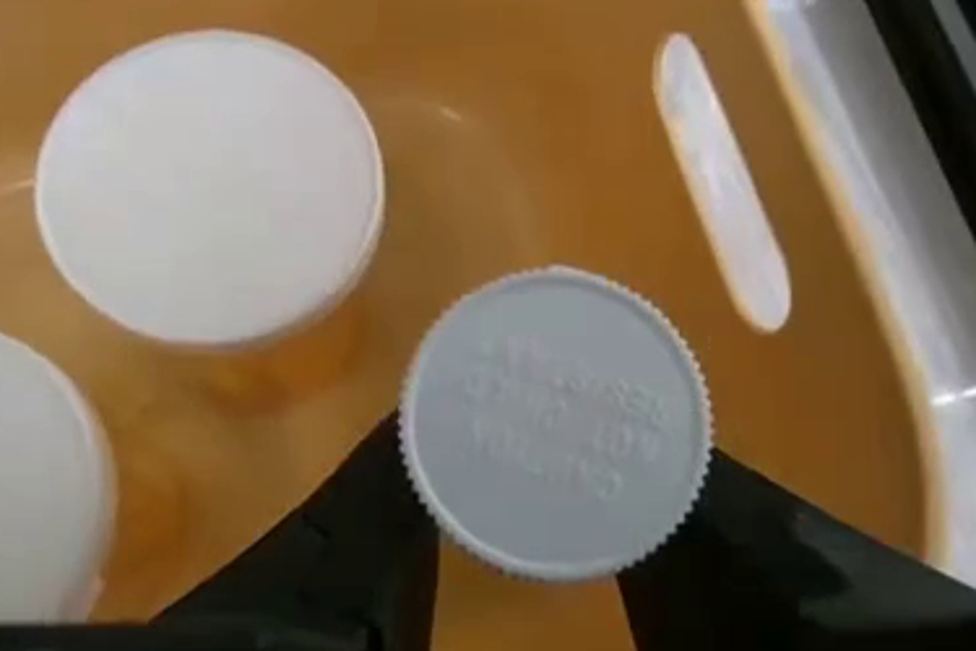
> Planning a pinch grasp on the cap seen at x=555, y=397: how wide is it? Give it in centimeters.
2.6 cm
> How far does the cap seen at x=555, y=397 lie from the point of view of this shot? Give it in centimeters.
7.0 cm
